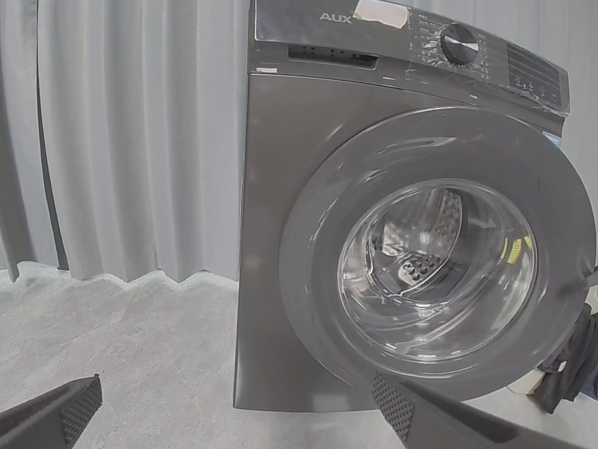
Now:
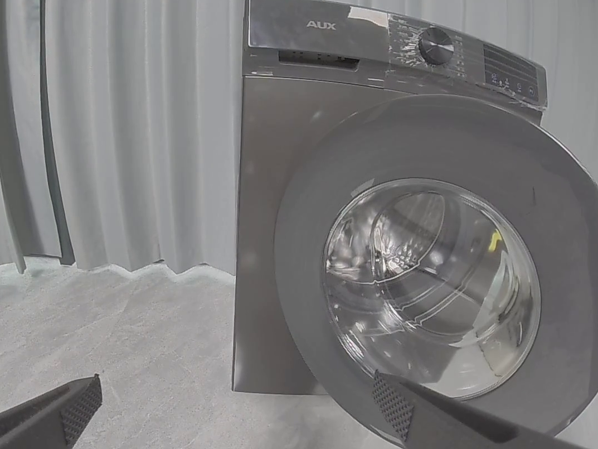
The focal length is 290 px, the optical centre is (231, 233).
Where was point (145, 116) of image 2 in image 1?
[144, 117]
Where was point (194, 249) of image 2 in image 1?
[194, 257]
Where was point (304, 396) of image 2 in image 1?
[308, 413]
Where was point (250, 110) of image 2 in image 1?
[255, 112]
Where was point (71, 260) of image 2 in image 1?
[65, 269]
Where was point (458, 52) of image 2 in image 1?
[482, 51]
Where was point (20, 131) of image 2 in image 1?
[15, 132]
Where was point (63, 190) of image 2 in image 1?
[59, 194]
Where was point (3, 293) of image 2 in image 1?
out of view
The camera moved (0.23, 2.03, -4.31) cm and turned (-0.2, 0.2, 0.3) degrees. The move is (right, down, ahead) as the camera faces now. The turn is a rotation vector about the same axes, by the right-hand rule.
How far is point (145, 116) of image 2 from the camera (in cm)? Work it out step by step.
In image 1: (144, 117)
Lens distortion: too large to triangulate
Depth: about 99.0 cm
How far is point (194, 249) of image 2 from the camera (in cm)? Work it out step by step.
In image 1: (194, 257)
Lens distortion: small
Corrected for the turn = (194, 257) rotated by (0.2, -0.2, -0.3) degrees = (193, 256)
Disparity in y = 256 - 249 = 7 px, too small to triangulate
Depth: about 118.6 cm
